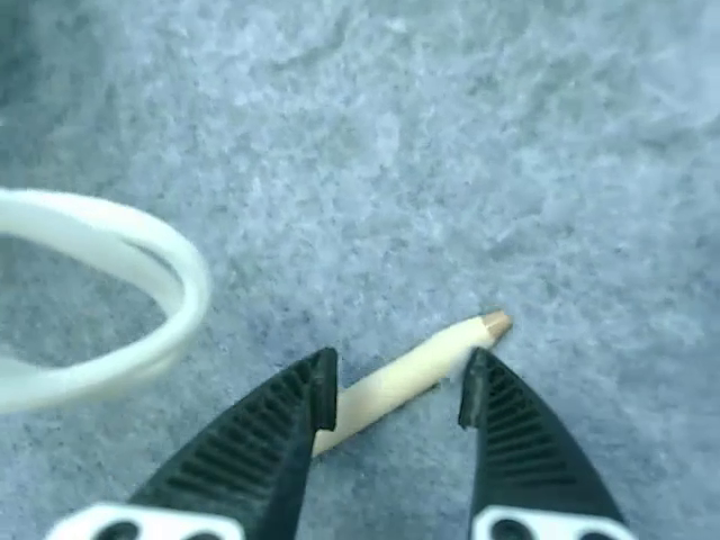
What's the distance to the surface at x=496, y=393 from the camera position?
10.8cm
Which is farther away in this picture, the surface at x=129, y=476 or the surface at x=635, y=234?
the surface at x=129, y=476
What's the depth to the surface at x=181, y=95?
13.8cm
Give me the depth of the surface at x=394, y=374.
13.0cm
How far does the camera sit from the surface at x=484, y=254?
12.1cm
What is the distance between the camera and the surface at x=285, y=253?
13.8cm
Can you estimate how far the surface at x=129, y=476 is from the surface at x=285, y=253?
10.3cm
